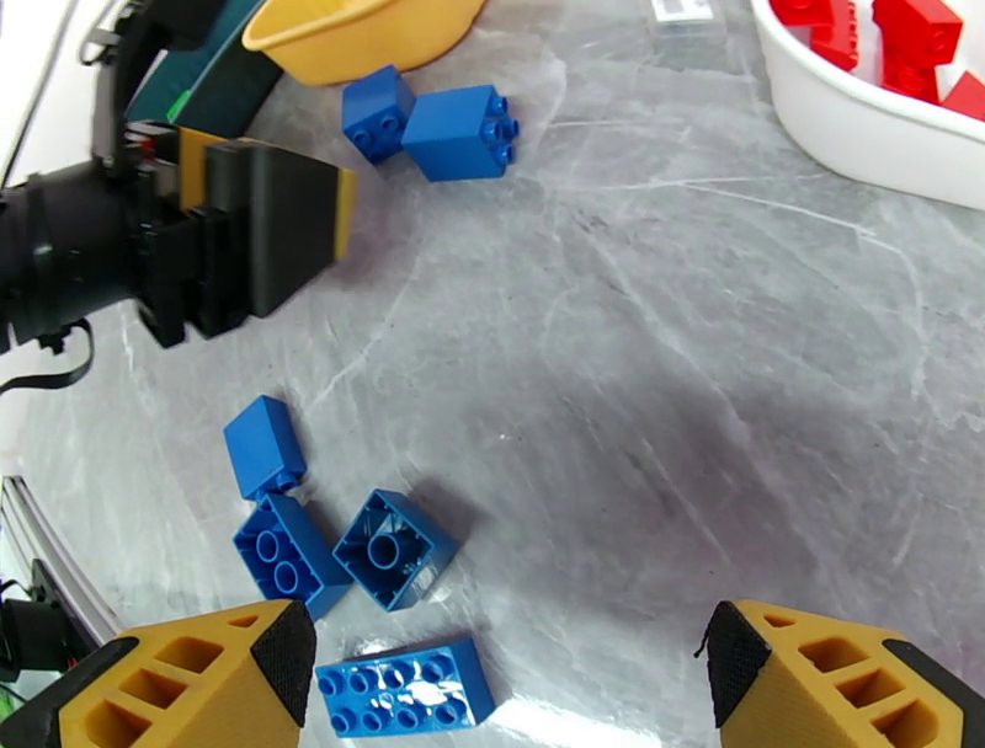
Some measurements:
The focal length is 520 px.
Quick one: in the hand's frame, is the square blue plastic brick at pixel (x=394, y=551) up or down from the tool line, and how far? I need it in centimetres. 5.4 cm down
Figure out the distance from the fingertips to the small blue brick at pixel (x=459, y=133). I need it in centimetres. About 18.5 cm
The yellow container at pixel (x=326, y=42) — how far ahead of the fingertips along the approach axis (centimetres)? About 24.1 cm
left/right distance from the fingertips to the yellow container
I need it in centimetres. 10.4 cm left
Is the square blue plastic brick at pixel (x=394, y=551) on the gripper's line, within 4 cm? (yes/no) No
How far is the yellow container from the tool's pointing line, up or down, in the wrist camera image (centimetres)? 14.7 cm up
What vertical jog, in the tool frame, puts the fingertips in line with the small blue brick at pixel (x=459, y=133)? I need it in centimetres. 8.4 cm up
